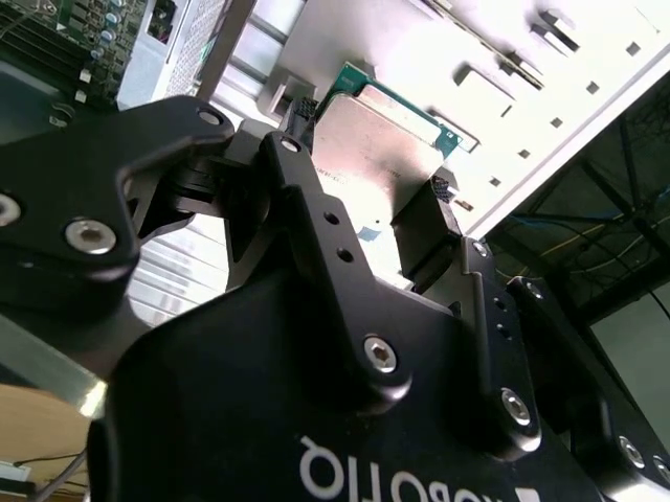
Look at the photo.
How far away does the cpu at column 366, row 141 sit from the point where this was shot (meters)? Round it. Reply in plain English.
The camera is separated from the cpu at column 366, row 141 by 0.15 m.
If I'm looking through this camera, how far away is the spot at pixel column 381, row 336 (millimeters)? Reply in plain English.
Seen from the camera, the spot at pixel column 381, row 336 lies at a depth of 73 mm.
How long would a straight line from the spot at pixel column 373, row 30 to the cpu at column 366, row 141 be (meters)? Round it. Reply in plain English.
distance from the spot at pixel column 373, row 30 to the cpu at column 366, row 141 is roughly 0.24 m
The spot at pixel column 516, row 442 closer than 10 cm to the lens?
Yes.
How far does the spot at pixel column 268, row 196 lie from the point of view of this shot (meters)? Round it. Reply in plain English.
The camera sees the spot at pixel column 268, row 196 at a depth of 0.10 m.
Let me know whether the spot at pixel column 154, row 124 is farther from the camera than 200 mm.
No.
